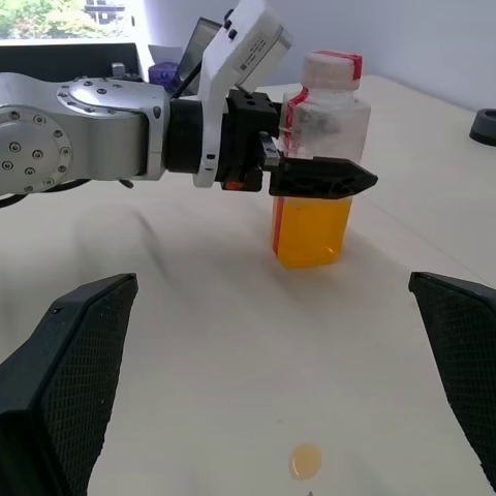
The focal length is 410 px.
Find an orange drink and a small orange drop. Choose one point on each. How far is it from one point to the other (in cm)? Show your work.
Orange drink: pixel (311, 228), depth ≈ 32.1 cm
Small orange drop: pixel (306, 459), depth ≈ 22.0 cm
Difference across the image ≈ 13.1 cm
Depth difference = 32.1 - 22.0 = 10.1 cm
Straight-line distance = √(difference across the image² + depth difference²) = √(13.1² + 10.1²) = 16.5 cm
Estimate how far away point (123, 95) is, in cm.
25.2
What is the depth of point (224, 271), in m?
0.34
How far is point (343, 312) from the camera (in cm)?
30.9
